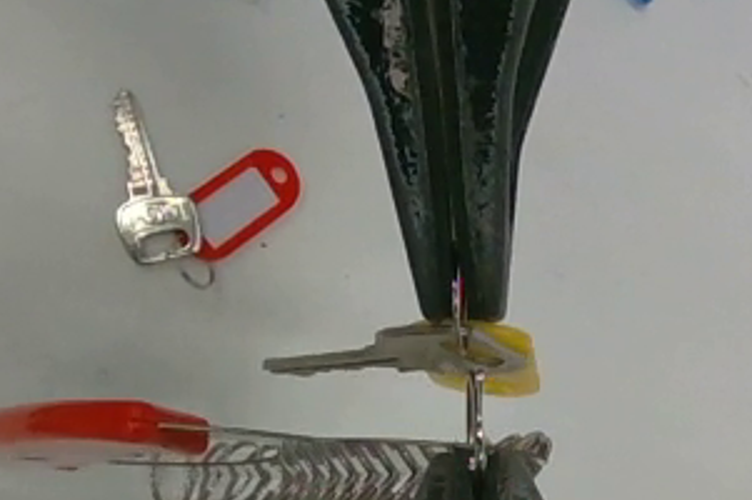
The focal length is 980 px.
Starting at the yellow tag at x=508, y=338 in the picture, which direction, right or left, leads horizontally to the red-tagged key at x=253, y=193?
left
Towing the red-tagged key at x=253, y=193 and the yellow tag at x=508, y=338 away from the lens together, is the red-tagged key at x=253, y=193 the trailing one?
no
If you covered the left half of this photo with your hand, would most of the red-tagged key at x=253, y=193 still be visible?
no
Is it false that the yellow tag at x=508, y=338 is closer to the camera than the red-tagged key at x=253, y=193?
no
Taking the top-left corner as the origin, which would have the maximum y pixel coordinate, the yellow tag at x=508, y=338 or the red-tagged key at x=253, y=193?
the yellow tag
